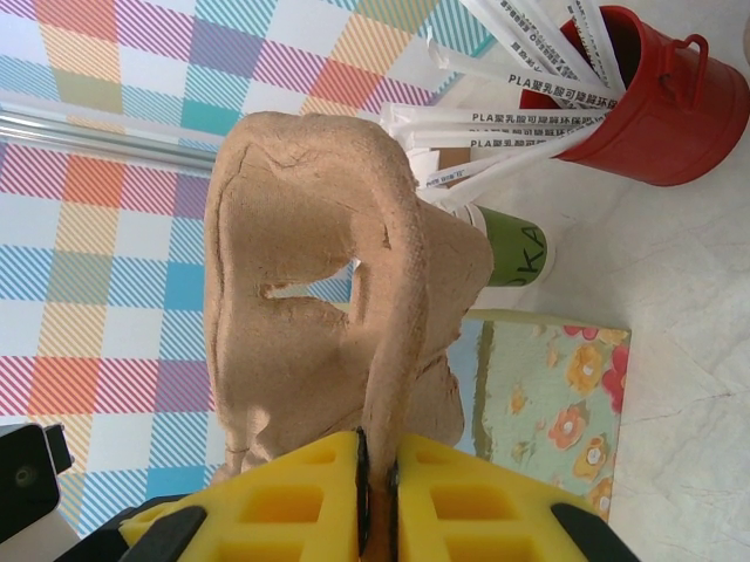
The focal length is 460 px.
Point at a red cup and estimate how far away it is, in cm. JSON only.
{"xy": [677, 120], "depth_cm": 28.5}
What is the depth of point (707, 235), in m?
0.324
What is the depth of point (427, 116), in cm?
33.1
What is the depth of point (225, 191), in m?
0.121
